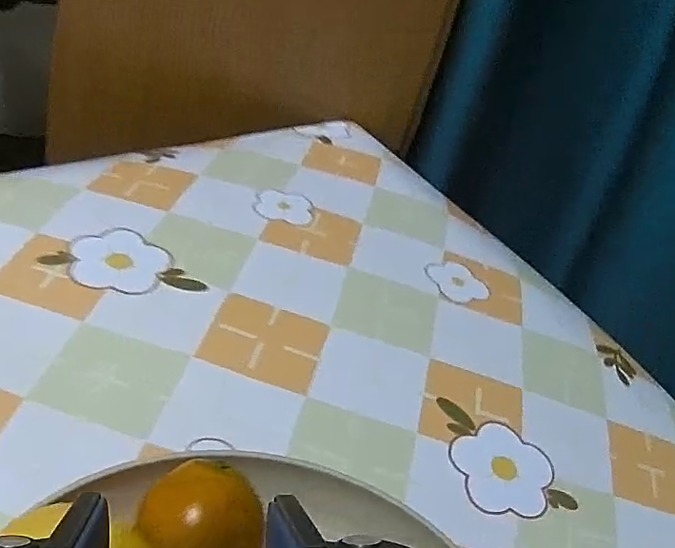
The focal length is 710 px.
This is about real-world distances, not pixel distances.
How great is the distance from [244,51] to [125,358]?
1.084ft

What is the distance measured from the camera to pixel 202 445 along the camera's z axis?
0.28 m

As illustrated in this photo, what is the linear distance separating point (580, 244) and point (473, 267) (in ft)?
0.56

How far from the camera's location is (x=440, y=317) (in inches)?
15.78

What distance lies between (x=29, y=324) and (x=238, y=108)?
0.33 m

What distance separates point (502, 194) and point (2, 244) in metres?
0.42

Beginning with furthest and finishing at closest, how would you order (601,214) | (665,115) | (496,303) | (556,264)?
(556,264) → (601,214) → (665,115) → (496,303)

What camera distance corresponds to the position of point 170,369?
1.017 feet

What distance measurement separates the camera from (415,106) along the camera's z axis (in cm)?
61.0

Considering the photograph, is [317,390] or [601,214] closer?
[317,390]

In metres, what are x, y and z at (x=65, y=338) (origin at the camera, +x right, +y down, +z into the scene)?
(-0.123, 0.028, 0.306)

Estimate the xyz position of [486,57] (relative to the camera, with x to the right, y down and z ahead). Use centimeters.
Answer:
(12.6, -17.6, 55.9)

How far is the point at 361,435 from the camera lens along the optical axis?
1.028 ft

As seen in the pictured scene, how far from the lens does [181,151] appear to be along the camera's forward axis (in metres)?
0.48

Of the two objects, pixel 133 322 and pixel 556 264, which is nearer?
pixel 133 322

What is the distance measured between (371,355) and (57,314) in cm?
15.6

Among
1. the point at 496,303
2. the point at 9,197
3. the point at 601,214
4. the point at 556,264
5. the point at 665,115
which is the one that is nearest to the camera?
the point at 9,197

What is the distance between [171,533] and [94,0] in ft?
1.46

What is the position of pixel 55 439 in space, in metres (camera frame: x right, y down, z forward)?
(-0.111, 0.065, 0.261)

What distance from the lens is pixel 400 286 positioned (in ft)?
1.35

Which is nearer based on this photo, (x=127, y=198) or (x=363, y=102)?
(x=127, y=198)

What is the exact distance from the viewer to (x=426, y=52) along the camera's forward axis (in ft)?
1.90

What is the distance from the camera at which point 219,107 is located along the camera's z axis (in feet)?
1.91
